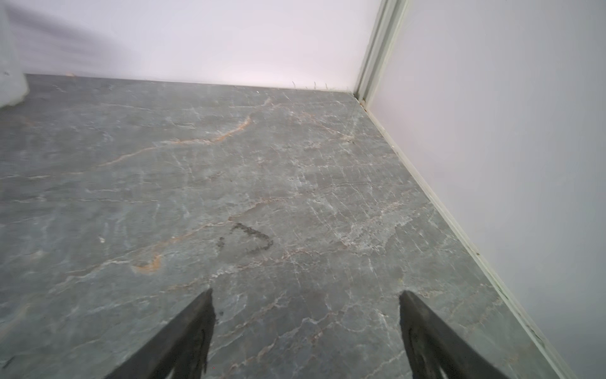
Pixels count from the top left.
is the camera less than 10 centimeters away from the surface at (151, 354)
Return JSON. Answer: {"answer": true}
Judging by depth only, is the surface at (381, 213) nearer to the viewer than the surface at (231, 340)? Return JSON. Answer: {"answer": false}
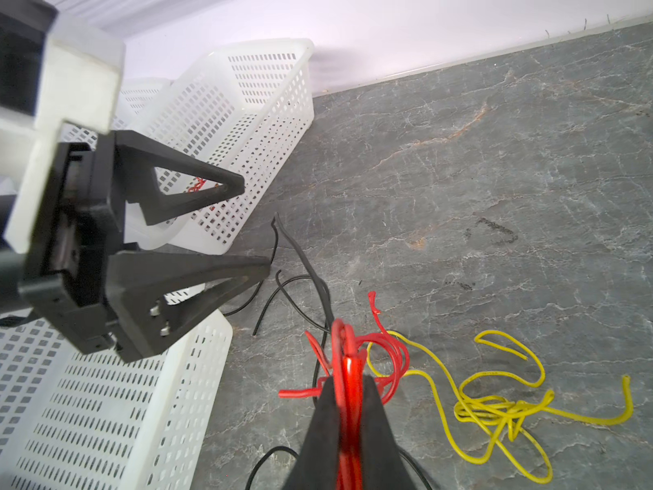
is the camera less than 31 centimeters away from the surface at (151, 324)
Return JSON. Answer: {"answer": true}
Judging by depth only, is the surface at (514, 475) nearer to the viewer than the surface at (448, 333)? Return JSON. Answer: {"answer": true}
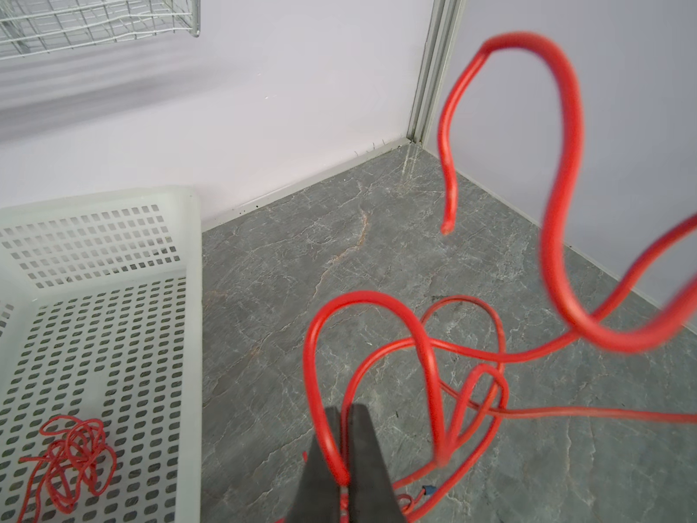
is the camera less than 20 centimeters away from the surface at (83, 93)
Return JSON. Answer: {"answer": false}
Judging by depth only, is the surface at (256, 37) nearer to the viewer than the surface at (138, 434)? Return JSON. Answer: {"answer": false}
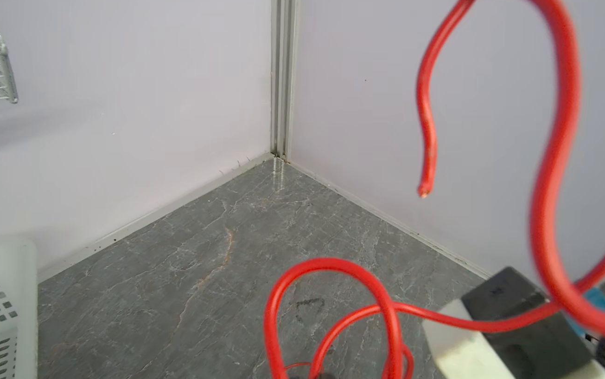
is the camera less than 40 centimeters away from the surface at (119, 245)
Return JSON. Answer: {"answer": false}
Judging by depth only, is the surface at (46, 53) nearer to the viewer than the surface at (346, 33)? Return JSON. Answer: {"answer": true}
